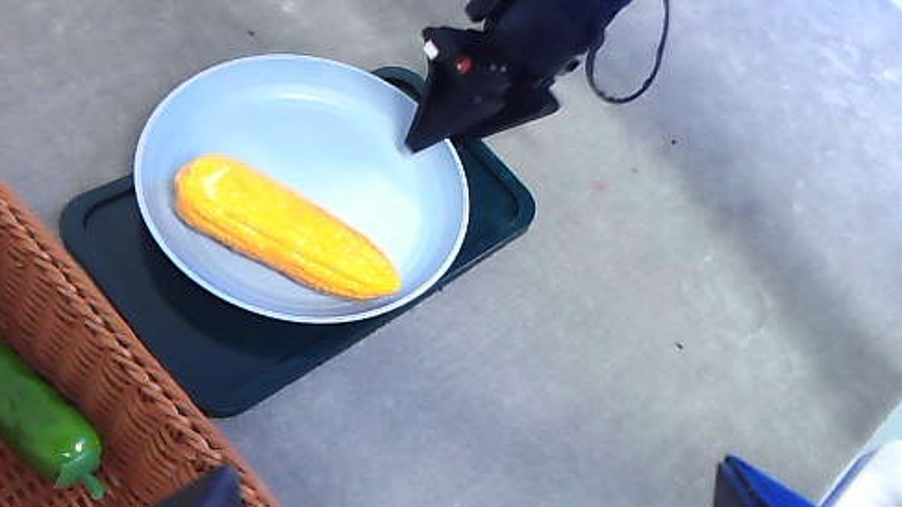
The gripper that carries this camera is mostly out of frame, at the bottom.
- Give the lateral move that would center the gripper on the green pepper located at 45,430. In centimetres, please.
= left by 20.0
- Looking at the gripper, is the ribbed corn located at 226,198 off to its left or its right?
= left
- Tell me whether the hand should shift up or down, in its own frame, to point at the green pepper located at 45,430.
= down
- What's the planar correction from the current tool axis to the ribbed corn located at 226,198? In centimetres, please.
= left by 15.0 / down by 5.6
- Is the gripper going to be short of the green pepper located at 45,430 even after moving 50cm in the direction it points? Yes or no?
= no
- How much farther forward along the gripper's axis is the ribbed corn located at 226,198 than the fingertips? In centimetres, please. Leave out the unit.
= 37.5
